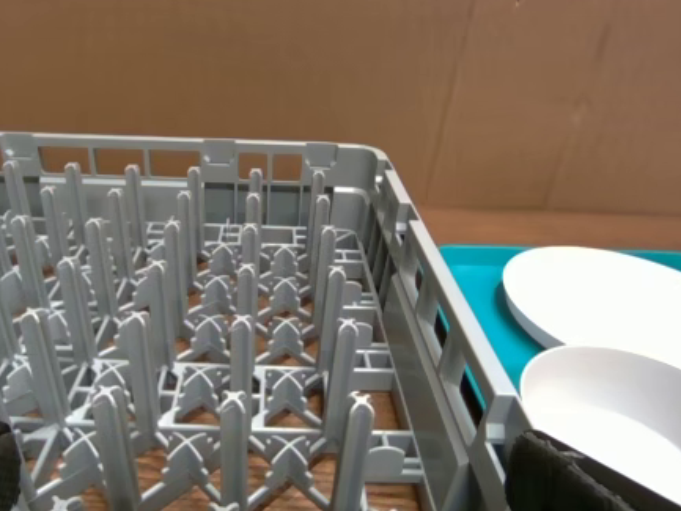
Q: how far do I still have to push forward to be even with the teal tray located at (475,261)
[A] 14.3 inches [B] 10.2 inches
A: [A] 14.3 inches
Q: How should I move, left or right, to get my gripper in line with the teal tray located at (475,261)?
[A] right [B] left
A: [A] right
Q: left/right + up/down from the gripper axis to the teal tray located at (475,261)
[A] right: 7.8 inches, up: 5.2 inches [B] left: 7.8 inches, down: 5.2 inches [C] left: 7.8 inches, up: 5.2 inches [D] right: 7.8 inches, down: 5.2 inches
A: [D] right: 7.8 inches, down: 5.2 inches
